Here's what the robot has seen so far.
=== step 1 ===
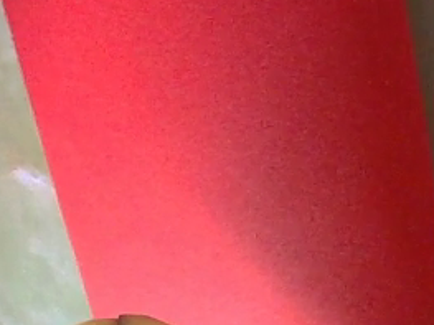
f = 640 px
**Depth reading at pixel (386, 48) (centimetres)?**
~9.0 cm.

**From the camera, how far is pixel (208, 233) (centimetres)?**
~12.6 cm.

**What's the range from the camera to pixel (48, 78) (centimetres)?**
~14.1 cm.

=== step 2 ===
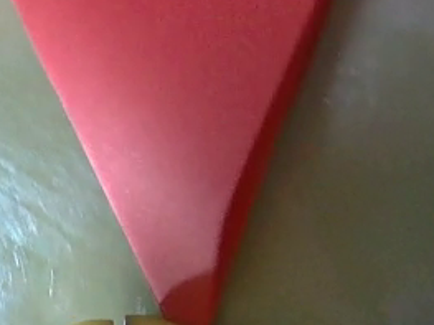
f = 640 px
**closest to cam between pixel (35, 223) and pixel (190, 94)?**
Pixel (190, 94).

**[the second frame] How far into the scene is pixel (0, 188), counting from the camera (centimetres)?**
~10.2 cm.

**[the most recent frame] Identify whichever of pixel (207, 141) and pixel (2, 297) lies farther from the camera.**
Pixel (2, 297).

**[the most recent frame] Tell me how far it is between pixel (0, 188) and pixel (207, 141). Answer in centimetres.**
~4.5 cm.

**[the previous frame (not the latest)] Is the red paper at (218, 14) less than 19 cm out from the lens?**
Yes.

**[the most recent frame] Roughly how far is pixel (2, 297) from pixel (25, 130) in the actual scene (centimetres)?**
~3.8 cm.

